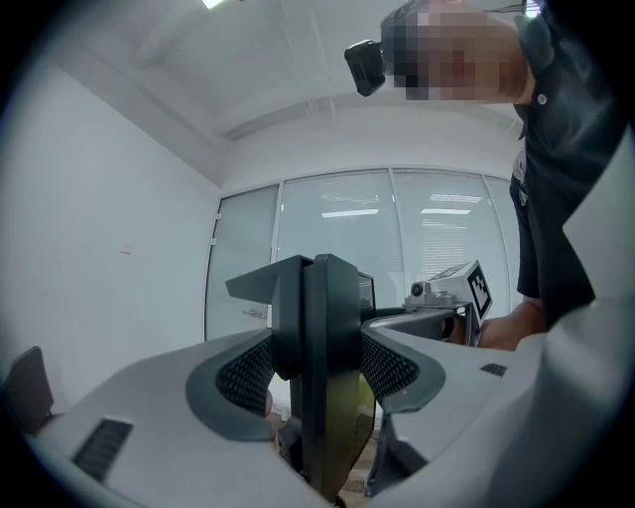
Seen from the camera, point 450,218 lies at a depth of 1.03 m.
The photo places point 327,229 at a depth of 1.30 m.
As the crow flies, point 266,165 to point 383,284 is 1.88 m.
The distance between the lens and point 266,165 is 1.68 m.
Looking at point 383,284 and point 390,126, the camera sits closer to point 383,284.
